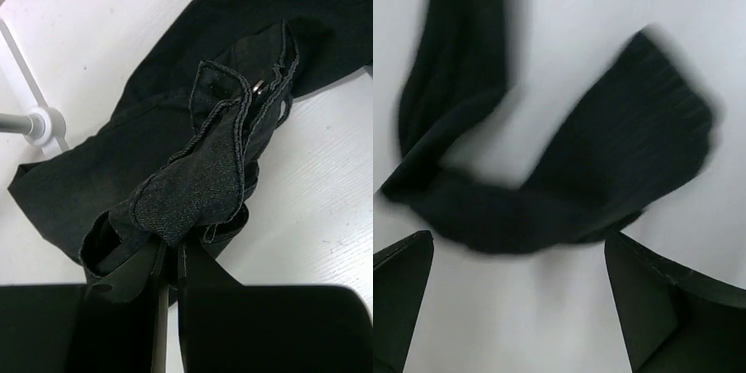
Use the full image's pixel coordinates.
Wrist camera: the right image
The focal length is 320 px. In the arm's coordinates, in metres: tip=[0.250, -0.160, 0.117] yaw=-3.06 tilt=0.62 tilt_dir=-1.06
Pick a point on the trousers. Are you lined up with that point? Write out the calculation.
Trousers: pixel (534, 198)
Spot straight below the gripper: (556, 184)
Offset right in the image ≈ -0.015 m
Offset up in the image ≈ -0.011 m
Image right, in the arm's axes = (cos(yaw), sin(yaw)) = (cos(-3.06), sin(-3.06)) = (-0.997, -0.082)
Image up, in the arm's axes = (-sin(yaw), cos(yaw)) = (0.082, -0.997)
Move = offset right × image right + offset up × image up = -0.015 × (-0.997, -0.082) + (-0.011) × (0.082, -0.997) = (0.014, 0.012) m
New position = tip + move = (0.250, -0.160) + (0.014, 0.012) = (0.264, -0.148) m
Length of the move = √(0.014² + 0.012²) = 0.018 m
Lined up (within 0.02 m)? 0.018 < 0.02, so yes
